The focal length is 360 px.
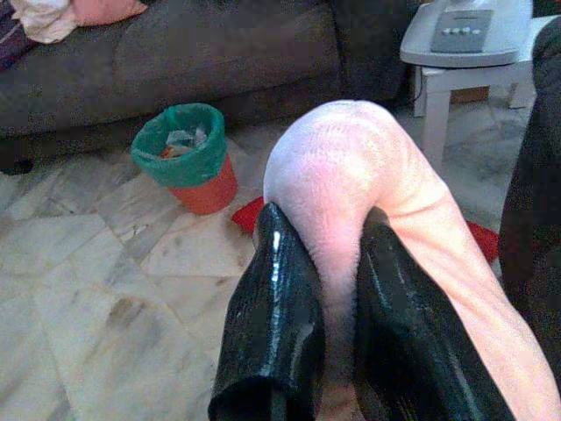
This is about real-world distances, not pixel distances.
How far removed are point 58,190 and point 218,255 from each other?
2.595ft

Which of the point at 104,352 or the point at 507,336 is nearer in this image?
the point at 507,336

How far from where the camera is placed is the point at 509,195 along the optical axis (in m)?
0.63

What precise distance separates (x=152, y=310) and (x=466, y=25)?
95.5cm

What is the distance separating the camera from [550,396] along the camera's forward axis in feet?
0.33

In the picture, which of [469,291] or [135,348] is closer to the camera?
[469,291]

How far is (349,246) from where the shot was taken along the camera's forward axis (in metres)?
0.07

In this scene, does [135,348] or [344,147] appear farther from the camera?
[135,348]

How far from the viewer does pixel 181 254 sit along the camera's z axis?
994mm

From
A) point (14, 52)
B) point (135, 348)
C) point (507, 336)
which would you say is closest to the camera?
point (507, 336)

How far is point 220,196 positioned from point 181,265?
219 millimetres

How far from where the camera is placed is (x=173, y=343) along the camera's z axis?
33.49 inches

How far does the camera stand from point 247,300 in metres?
0.06

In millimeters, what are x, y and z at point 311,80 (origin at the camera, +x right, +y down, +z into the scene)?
(92, -357, 1005)

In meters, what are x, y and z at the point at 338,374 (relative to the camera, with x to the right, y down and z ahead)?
(0.012, 0.034, 0.071)

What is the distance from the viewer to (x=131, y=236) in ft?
3.57

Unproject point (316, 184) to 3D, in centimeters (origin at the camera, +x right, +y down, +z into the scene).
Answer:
(0.8, -0.4, 7.4)

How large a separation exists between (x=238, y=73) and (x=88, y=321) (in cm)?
78.5

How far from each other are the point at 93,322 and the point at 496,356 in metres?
1.04

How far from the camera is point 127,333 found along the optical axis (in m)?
0.89

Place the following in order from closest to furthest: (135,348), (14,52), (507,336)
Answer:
(507,336), (135,348), (14,52)

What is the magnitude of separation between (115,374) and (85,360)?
0.10 meters

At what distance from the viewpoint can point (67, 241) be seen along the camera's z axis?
1.15 metres
